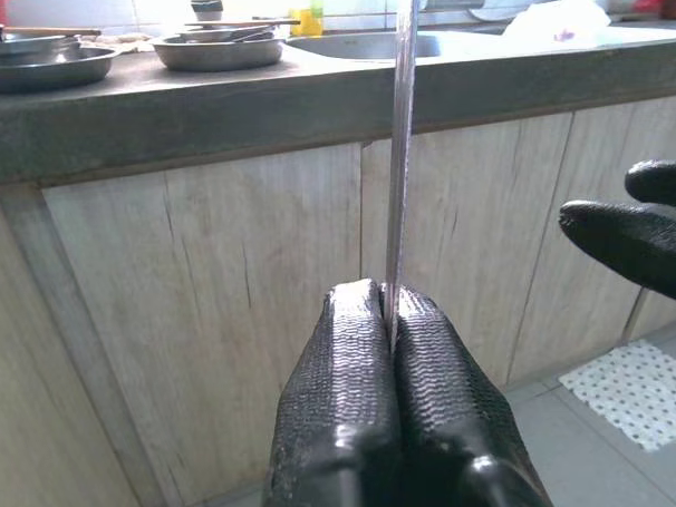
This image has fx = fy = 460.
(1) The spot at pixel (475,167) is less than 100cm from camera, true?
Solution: yes
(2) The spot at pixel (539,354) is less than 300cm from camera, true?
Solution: yes
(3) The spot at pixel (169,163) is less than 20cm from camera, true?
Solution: no
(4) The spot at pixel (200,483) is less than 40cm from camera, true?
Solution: no
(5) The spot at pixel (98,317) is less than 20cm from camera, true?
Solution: no
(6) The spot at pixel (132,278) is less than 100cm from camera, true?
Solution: yes
